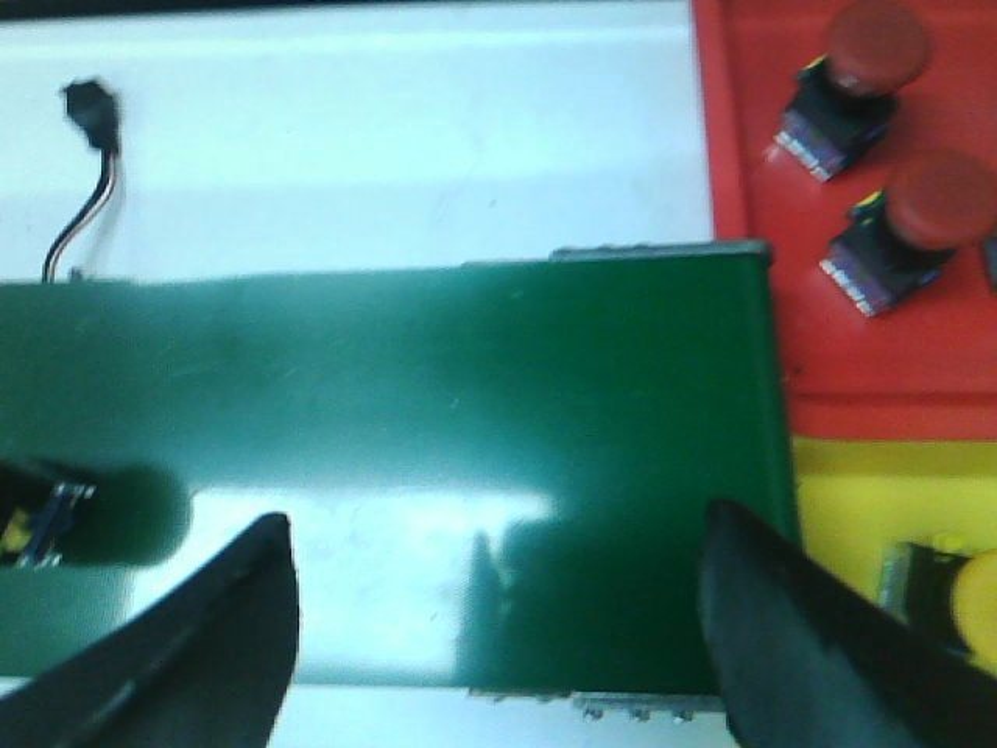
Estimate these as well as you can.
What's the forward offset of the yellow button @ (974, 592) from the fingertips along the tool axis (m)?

0.10

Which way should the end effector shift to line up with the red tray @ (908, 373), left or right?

right

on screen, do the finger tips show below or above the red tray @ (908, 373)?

Below.

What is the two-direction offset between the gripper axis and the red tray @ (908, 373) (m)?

right by 0.17, down by 0.05

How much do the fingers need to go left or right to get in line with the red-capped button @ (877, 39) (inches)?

right by 5

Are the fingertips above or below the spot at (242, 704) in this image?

Above.

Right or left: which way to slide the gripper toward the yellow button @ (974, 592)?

right

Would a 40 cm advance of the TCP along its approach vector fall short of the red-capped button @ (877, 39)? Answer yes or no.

No.

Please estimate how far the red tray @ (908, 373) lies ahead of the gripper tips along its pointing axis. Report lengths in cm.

20

